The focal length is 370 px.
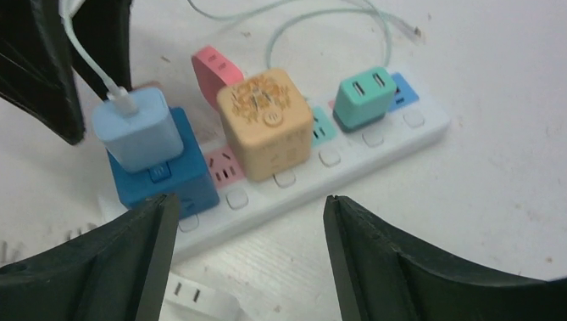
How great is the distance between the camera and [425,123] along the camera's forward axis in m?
0.325

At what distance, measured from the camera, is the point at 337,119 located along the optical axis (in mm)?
314

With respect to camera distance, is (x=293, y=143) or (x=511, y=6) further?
(x=511, y=6)

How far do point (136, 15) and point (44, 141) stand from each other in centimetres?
17.9

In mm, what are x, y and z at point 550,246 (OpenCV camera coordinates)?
(215, 69, 311)

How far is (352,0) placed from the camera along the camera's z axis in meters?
0.431

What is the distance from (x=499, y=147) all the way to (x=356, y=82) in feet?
0.536

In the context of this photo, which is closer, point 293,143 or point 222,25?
point 293,143

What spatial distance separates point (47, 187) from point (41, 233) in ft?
0.141

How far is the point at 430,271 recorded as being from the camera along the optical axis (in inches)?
2.86

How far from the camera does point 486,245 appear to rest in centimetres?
31.0

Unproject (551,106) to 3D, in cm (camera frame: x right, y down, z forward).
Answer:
(25.9, -5.3, 37.2)

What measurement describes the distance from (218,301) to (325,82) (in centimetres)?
23.9

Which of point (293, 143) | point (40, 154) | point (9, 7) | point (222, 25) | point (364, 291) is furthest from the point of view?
point (222, 25)

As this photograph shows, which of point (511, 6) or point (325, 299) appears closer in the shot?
point (325, 299)

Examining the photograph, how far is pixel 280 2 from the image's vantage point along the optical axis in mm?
427

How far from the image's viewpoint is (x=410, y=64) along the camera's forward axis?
39.1 cm

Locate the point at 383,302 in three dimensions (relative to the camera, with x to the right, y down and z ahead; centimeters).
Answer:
(2.3, 3.3, 8.8)

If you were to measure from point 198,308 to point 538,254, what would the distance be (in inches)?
10.66

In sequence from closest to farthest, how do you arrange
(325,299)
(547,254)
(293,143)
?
(293,143)
(325,299)
(547,254)

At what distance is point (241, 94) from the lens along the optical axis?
26.3 centimetres

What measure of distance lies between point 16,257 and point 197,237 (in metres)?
0.161

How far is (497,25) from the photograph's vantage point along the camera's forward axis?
0.417 meters
